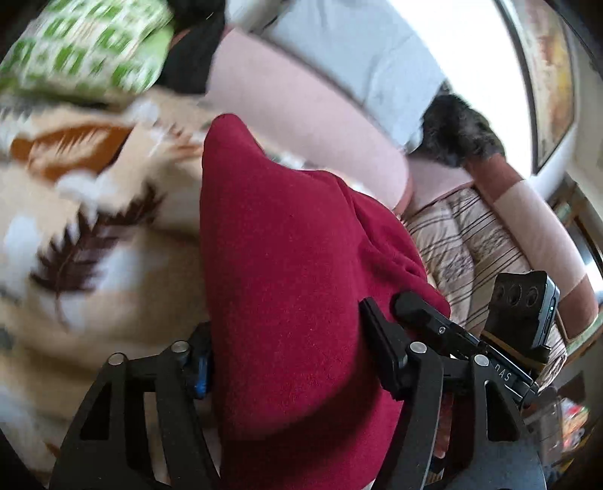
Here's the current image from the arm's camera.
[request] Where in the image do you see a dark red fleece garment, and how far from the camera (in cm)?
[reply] (x=286, y=271), 10 cm
